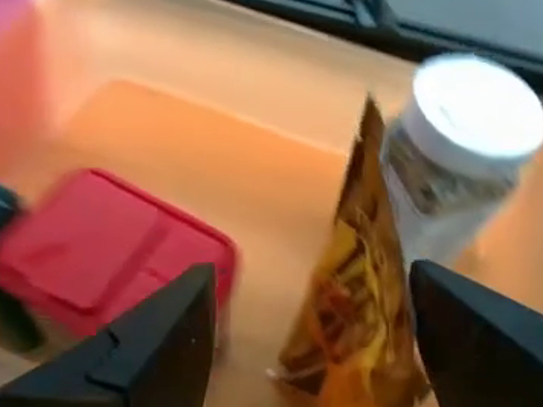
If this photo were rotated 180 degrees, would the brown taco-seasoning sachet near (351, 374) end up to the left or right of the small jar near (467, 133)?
Right.

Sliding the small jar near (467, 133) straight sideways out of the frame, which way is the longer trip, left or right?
Left.

